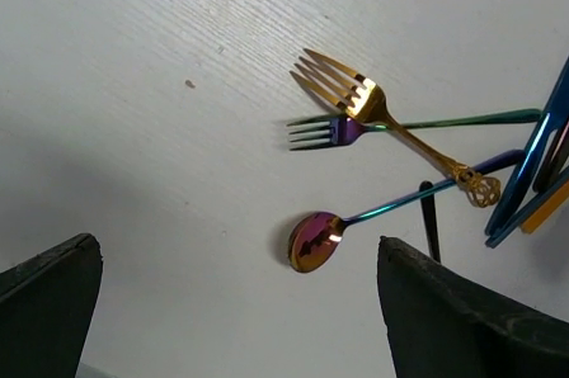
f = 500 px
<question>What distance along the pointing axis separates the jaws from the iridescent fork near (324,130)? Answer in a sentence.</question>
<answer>In the pointing direction, the distance still to close between the jaws and the iridescent fork near (324,130) is 17.2 centimetres.</answer>
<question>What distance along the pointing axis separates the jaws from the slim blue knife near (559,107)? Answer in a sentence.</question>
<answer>In the pointing direction, the distance still to close between the jaws and the slim blue knife near (559,107) is 21.5 centimetres.</answer>
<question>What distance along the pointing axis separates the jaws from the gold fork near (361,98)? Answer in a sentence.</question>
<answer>In the pointing direction, the distance still to close between the jaws and the gold fork near (361,98) is 18.2 centimetres.</answer>
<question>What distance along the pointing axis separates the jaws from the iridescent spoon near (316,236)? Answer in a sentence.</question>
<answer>In the pointing direction, the distance still to close between the jaws and the iridescent spoon near (316,236) is 11.5 centimetres.</answer>
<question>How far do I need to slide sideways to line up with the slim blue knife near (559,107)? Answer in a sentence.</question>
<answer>The left-right offset of the slim blue knife near (559,107) with respect to the end effector is 24.2 centimetres right.</answer>
